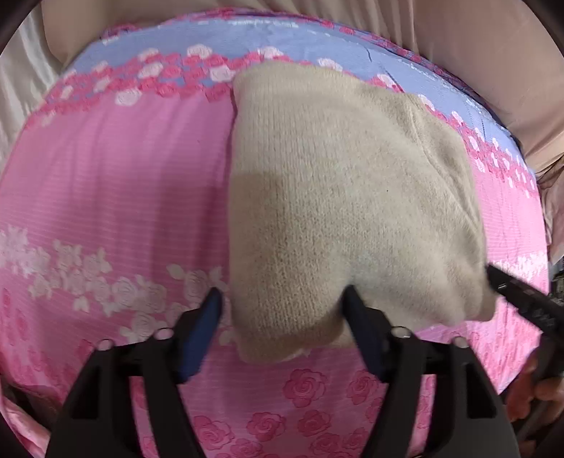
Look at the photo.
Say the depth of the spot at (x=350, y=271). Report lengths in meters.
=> The spot at (x=350, y=271) sits about 0.103 m away.
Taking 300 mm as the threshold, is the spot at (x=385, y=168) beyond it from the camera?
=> No
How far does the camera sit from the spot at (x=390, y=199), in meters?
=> About 0.116 m.
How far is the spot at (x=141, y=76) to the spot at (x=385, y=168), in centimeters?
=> I get 28.1 cm.
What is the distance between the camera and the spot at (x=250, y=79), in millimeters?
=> Estimated at 157 mm.
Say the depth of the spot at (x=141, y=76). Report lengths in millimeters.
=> Somewhere near 179 mm.
